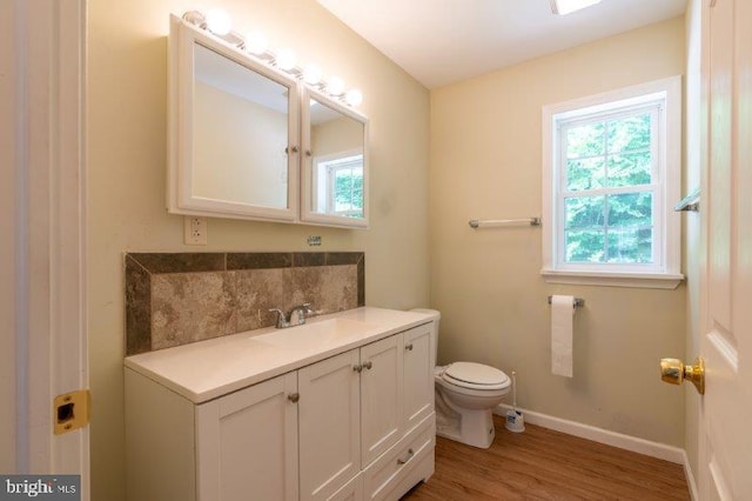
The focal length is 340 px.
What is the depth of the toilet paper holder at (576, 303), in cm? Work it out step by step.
Endpoints: (547, 300), (584, 303)
Physical span ≈ 24.7 cm
Span in the image = sqrt((584 - 547)^2 + (303 - 300)^2) = 37 px
Distance from the camera = focal length * physical span / span in the image = 340 * 24.7 / 37 = 227.0 cm
